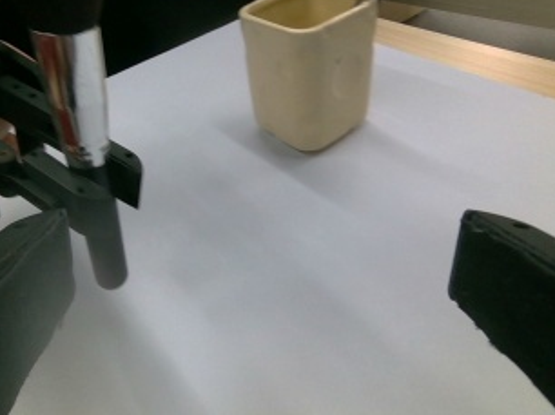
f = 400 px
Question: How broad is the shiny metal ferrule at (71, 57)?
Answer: Around 0.7 inches.

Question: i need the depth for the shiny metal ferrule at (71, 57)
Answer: Around 4.8 inches.

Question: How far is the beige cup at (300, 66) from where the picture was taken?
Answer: Around 10.8 inches.

